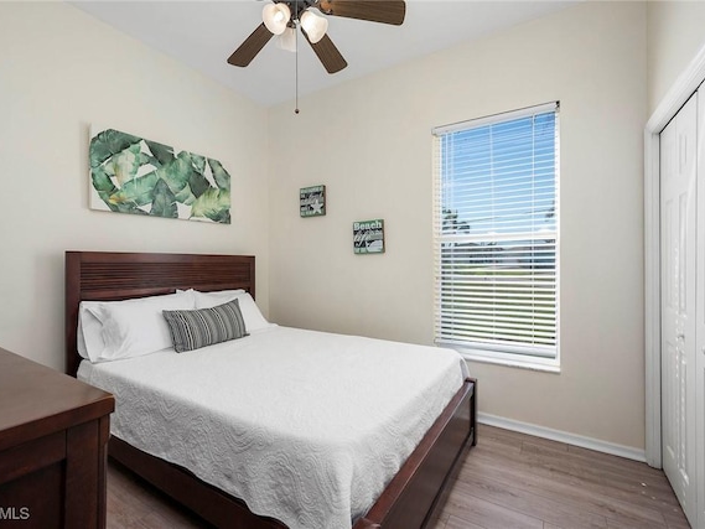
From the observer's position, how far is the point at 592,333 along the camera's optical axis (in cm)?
239

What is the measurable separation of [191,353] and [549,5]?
11.2 feet

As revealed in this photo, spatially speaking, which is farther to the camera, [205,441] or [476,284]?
[476,284]

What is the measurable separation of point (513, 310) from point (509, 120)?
145 cm

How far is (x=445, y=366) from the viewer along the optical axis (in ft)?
6.94

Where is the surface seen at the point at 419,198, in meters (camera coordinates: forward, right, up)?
(2.97, 0.57, 0.56)

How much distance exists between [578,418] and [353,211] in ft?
7.75

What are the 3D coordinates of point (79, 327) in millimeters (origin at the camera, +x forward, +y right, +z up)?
(2219, -1816, -421)

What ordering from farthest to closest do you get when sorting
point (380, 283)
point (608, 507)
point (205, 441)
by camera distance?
point (380, 283)
point (608, 507)
point (205, 441)

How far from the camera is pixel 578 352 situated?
2.43 m

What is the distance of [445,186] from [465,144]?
1.19ft

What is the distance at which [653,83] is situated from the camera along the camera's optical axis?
6.92 feet

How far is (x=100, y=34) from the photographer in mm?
2447

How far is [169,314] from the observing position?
2.40 m

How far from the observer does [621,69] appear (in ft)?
7.52

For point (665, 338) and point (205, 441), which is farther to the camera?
point (665, 338)

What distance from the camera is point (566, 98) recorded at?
8.05 feet

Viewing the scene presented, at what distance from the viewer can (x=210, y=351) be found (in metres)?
2.33

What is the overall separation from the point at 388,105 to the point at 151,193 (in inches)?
85.2

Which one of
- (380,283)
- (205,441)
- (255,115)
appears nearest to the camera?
(205,441)

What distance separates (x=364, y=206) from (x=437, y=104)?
1.04 meters

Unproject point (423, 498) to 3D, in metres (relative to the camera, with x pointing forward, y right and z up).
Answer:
(1.52, 0.31, -1.03)

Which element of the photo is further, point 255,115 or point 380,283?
point 255,115
